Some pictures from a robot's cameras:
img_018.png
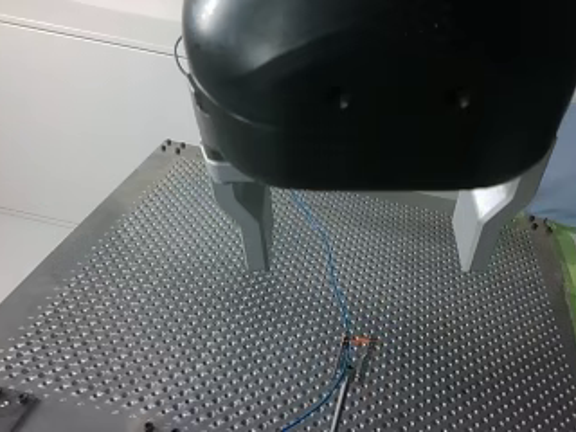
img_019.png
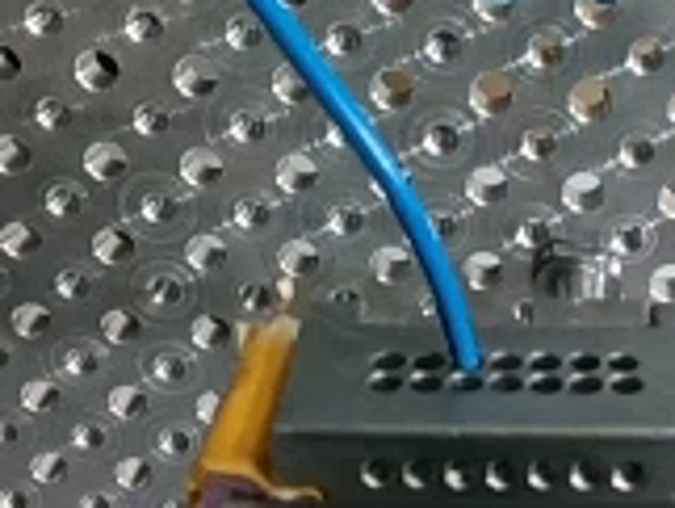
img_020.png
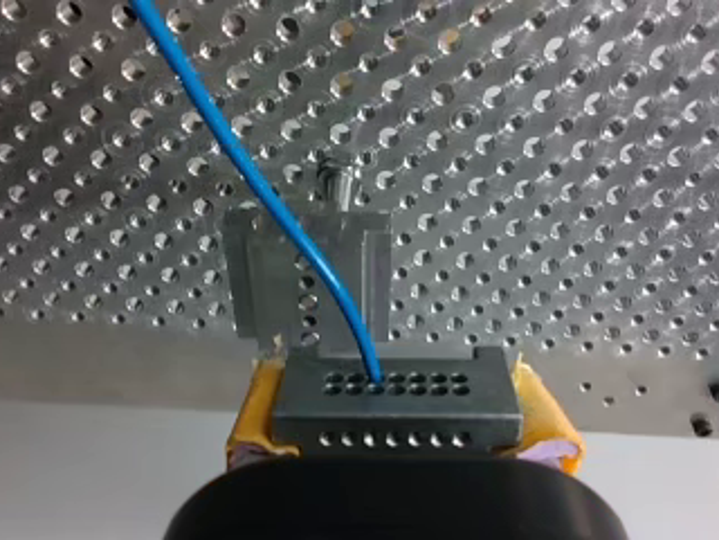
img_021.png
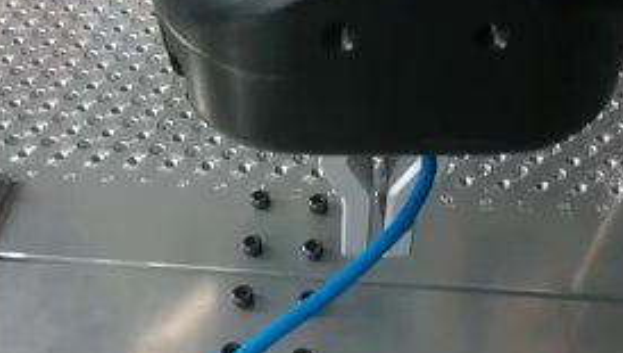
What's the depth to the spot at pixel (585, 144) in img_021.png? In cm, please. 39 cm
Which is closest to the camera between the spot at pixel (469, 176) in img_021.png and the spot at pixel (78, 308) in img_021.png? the spot at pixel (78, 308) in img_021.png
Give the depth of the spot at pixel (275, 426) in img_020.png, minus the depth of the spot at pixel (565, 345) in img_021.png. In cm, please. -19 cm
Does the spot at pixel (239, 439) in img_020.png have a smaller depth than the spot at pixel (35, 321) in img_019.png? yes
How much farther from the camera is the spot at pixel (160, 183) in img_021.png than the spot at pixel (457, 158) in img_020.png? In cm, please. 8 cm
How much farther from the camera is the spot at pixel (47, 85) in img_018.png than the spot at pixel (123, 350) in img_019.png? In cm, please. 142 cm
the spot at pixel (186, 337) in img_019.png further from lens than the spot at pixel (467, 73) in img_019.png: yes
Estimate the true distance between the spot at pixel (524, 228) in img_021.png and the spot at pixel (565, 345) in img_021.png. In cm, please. 7 cm
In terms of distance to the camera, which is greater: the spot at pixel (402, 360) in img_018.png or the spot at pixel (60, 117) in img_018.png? the spot at pixel (60, 117) in img_018.png
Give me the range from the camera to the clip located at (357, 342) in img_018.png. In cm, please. 73 cm
